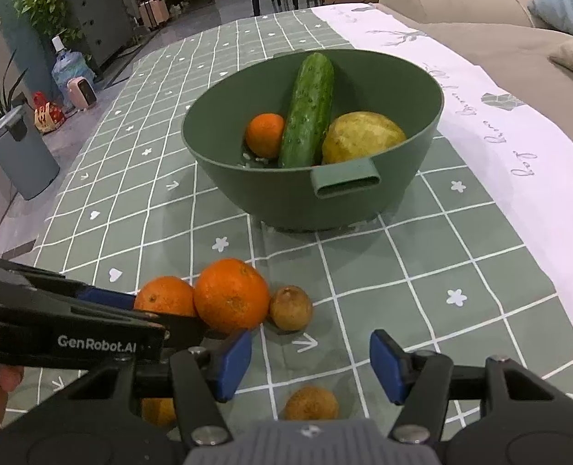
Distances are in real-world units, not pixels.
**Question:** Measure the spot at pixel <104, 196> to the spot at pixel <435, 83>, straight line.
**Answer:** Approximately 14 in.

**Question:** The spot at pixel <104, 196> — depth?
**Answer:** Around 14 in.

**Question:** camera to the spot at pixel <356, 372> distance pls
**Answer:** 7 in or so.

**Question:** From this vantage point, how far off is the spot at pixel <268, 384>?
**Answer:** The spot at pixel <268, 384> sits about 7 in away.

**Question:** Nearer to camera: the spot at pixel <397, 296>, or the spot at pixel <271, 83>?
**Answer:** Looks like the spot at pixel <397, 296>.

**Question:** Give me the range from the camera to the spot at pixel <320, 300>.
**Answer:** 8 in from the camera.

**Question:** Estimate the distance from the camera to the spot at pixel <435, 83>.
**Answer:** That's 9 in.

